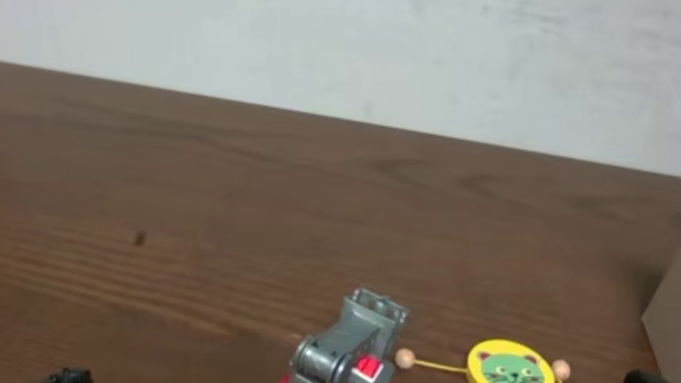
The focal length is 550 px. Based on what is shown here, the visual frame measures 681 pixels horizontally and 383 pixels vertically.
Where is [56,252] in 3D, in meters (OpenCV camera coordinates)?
(-0.195, 0.042, 0.375)

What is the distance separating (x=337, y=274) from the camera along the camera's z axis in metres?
0.39

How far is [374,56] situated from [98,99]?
304 mm

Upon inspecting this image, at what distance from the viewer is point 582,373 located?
0.33 metres

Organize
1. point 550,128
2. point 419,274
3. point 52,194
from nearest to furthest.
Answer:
point 419,274
point 52,194
point 550,128

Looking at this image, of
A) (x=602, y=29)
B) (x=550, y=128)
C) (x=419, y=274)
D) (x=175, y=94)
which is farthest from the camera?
(x=175, y=94)

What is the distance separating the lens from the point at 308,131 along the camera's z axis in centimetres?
58.5

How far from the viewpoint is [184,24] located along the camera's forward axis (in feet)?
1.98

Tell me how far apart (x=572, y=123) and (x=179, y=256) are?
429 mm

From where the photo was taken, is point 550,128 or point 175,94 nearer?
point 550,128

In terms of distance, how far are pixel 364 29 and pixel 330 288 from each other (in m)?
0.31

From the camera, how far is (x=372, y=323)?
0.758 ft

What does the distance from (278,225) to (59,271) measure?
0.511 ft

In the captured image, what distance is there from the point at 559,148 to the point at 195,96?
16.28 inches

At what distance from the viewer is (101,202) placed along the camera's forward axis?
0.43 m

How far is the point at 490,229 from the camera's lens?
1.504 ft

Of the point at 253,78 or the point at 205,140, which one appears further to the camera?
the point at 253,78

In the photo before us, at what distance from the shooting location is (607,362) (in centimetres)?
33.9

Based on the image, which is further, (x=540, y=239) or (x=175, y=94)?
(x=175, y=94)

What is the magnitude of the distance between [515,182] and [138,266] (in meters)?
0.36

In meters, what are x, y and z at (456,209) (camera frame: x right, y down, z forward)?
(0.103, 0.016, 0.483)

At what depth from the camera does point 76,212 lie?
41.8 centimetres

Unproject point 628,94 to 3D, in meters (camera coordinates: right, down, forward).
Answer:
(0.296, -0.099, 0.558)
